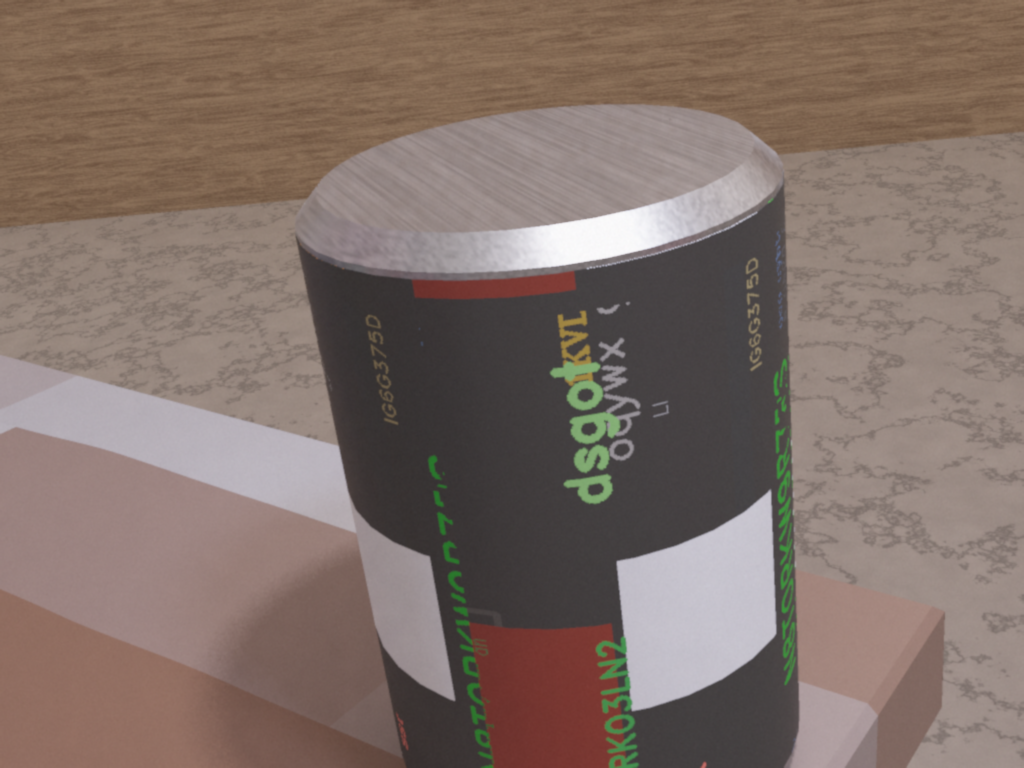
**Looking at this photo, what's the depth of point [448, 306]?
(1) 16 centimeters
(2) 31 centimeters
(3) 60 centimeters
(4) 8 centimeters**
(1) 16 centimeters

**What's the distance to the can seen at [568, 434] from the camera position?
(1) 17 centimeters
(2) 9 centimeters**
(1) 17 centimeters

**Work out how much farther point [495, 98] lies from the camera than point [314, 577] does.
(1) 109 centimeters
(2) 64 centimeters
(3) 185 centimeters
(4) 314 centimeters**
(4) 314 centimeters

